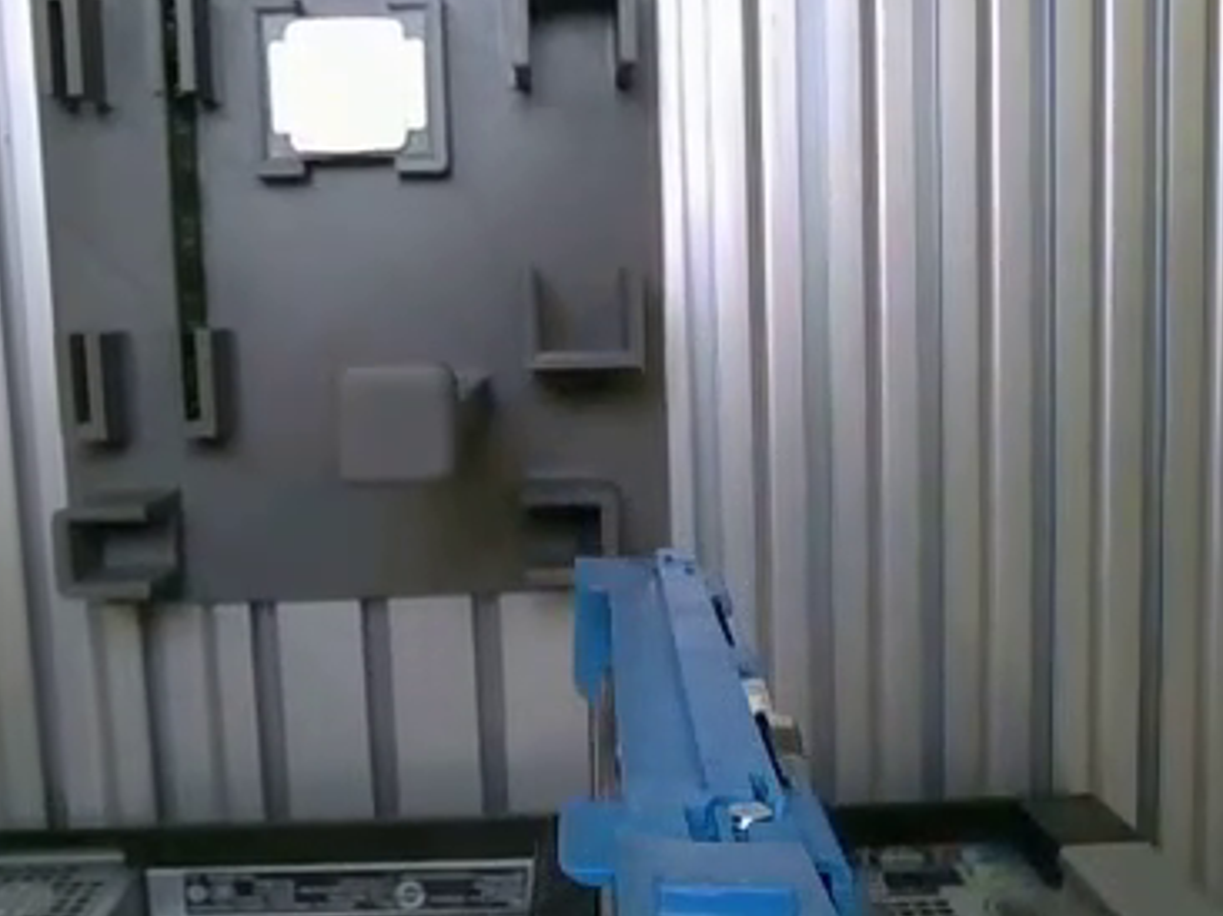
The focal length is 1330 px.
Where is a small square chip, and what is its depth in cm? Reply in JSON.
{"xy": [349, 88], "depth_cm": 43.0}
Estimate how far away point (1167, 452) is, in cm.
46.5
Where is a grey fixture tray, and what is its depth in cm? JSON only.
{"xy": [355, 305], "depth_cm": 44.8}
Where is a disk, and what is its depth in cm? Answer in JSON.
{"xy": [690, 910], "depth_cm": 11.9}
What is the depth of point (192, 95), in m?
0.426
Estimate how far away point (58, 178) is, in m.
0.441
